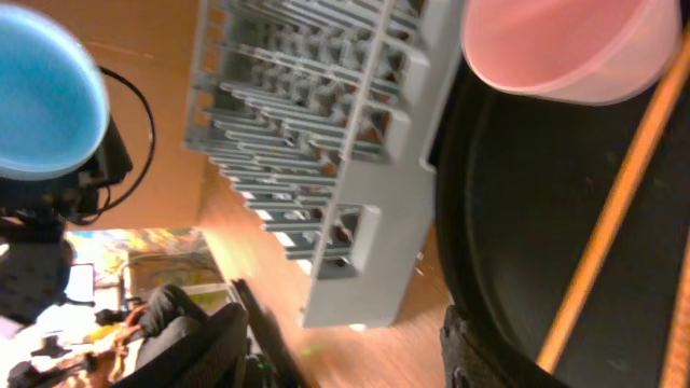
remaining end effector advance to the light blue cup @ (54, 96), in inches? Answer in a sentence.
Measured along the approach axis, the fingertips are short of the light blue cup @ (54, 96) by 5.7 inches.
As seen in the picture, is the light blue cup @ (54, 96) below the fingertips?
No.
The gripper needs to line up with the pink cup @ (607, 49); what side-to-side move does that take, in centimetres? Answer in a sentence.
The lateral move that lines the hand up with the pink cup @ (607, 49) is 9.8 centimetres right.
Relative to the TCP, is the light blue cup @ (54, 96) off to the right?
No
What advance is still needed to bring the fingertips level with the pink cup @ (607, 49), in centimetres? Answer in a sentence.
The forward offset of the pink cup @ (607, 49) from the gripper's fingertips along the tool axis is 6.8 centimetres.
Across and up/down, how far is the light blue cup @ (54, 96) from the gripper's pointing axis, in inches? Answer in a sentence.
Aligning the claw with the light blue cup @ (54, 96) in gripper coordinates takes 7.0 inches left and 1.5 inches up.
